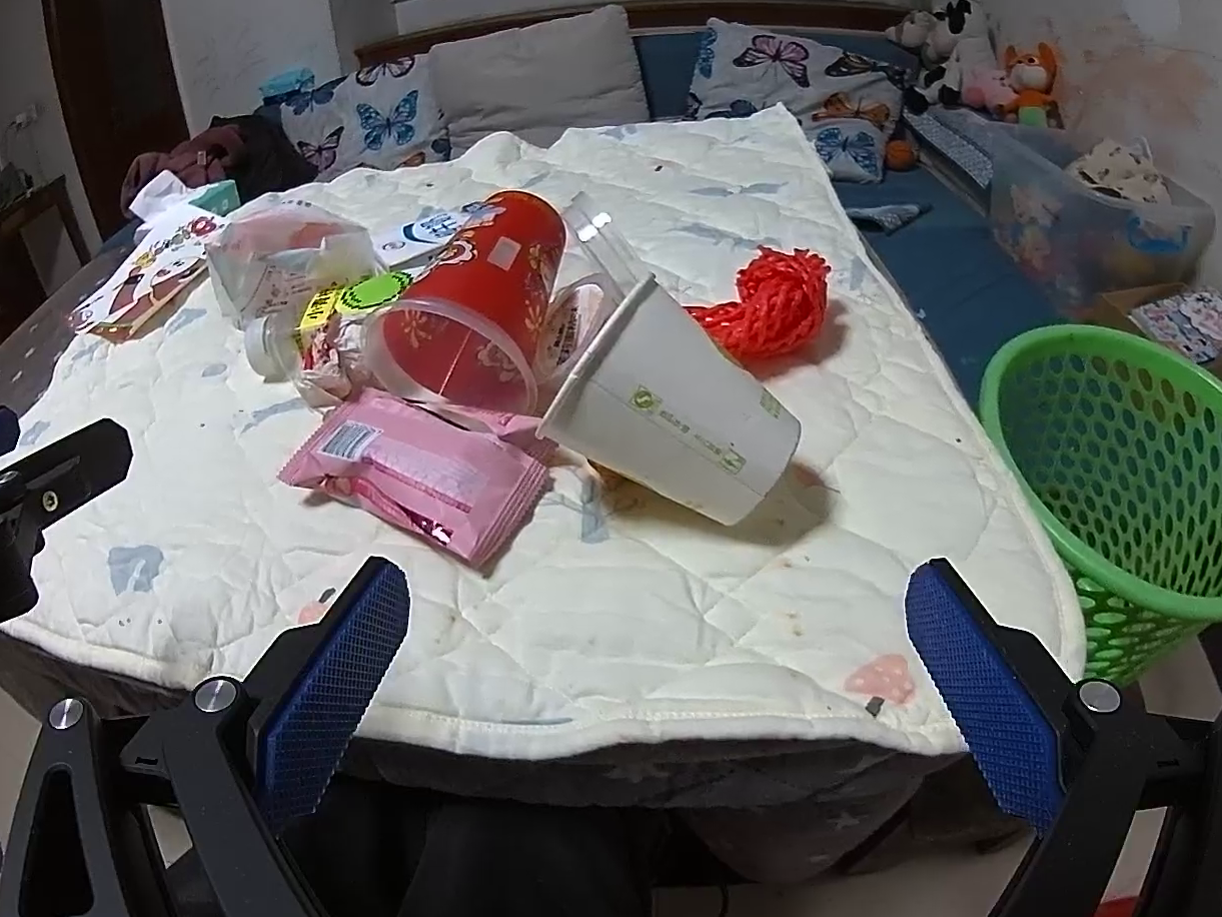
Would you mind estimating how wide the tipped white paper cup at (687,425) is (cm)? The breadth of the tipped white paper cup at (687,425) is about 5.7 cm.
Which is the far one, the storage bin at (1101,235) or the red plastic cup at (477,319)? Of the pair the storage bin at (1101,235) and the red plastic cup at (477,319), the one farther out is the storage bin.
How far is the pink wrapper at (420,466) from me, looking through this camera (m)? The estimated depth of the pink wrapper at (420,466) from the camera is 0.249 m.
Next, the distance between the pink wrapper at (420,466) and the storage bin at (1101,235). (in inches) The segment joining the pink wrapper at (420,466) and the storage bin at (1101,235) has a length of 40.0 in.
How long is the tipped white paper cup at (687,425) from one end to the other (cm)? End to end, the tipped white paper cup at (687,425) spans about 8.7 cm.
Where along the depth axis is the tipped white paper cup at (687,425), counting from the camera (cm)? Relative to the camera, the tipped white paper cup at (687,425) sits at a depth of 21.6 cm.
